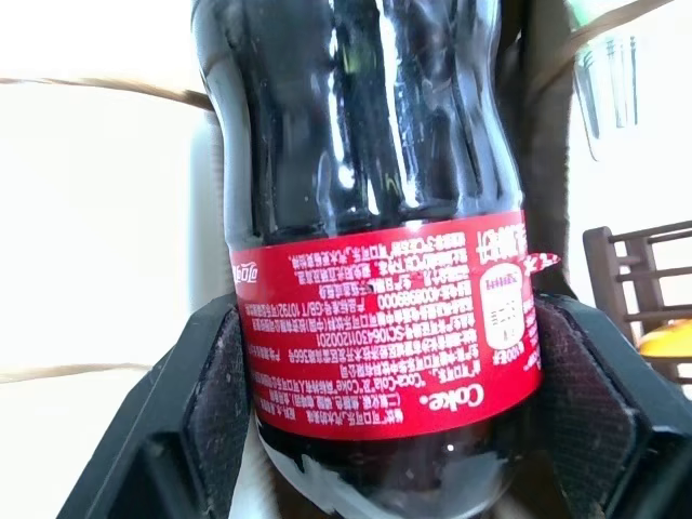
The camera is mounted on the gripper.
The red label seen at (390, 315) sits 6.3 cm from the camera.
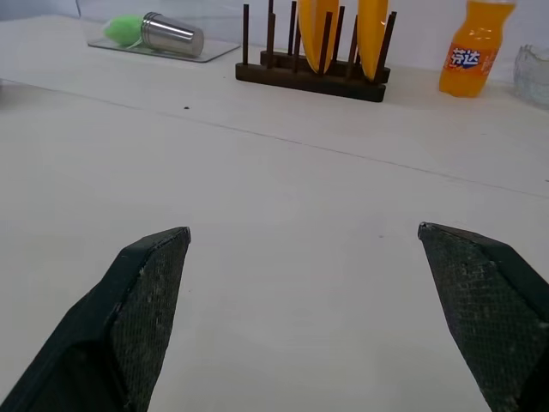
The cup seen at (172, 35) sits 52.9 cm from the camera.
